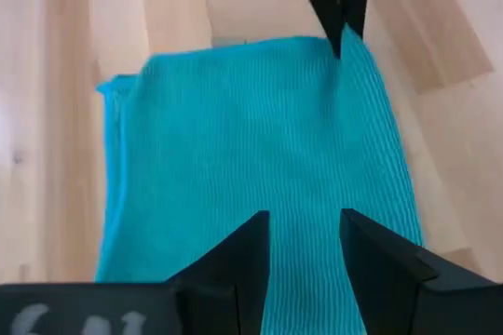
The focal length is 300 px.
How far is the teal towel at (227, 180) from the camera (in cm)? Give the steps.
Real size: about 14.5 cm
Endpoints: (108, 180), (410, 180)
Size in the image = 410 - 108 = 302 px
Depth = focal length * real size / size in the image = 300 * 14.5 / 302 = 14.4 cm
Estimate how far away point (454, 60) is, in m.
0.14
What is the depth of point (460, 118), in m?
0.13
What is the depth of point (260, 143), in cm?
14.0
